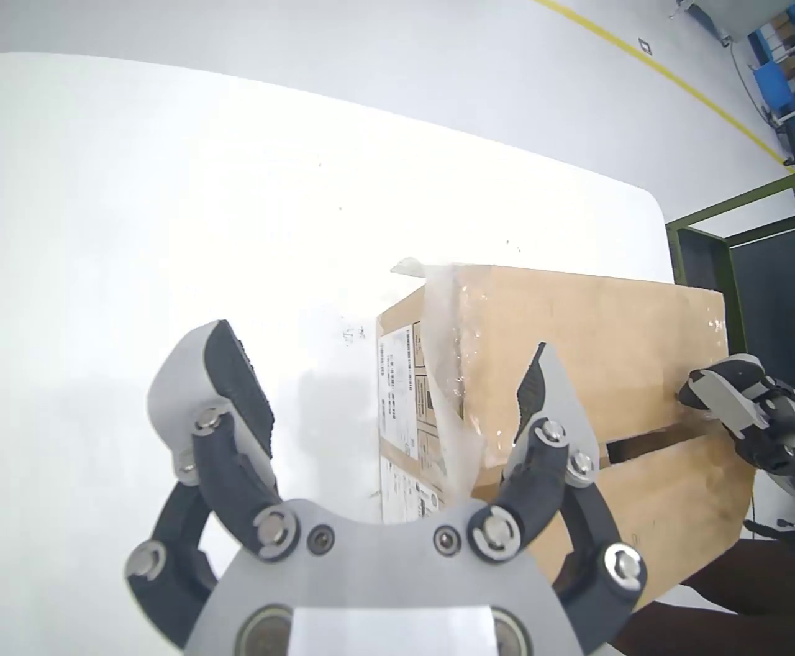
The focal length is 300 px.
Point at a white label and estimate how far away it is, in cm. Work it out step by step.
Position in the image: (395, 347)
Endpoints: (393, 331), (399, 448)
Span in the image = sqrt((399 - 393)^2 + (448 - 331)^2) = 117 px
Actual span ≈ 9.8 cm
Distance = focal length * actual span / span in the image = 300 * 9.8 / 117 = 25.1 cm
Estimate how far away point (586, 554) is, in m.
0.066
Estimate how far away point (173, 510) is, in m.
0.072
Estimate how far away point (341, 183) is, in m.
0.331
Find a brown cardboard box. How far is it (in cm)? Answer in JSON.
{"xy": [628, 342], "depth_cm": 20.8}
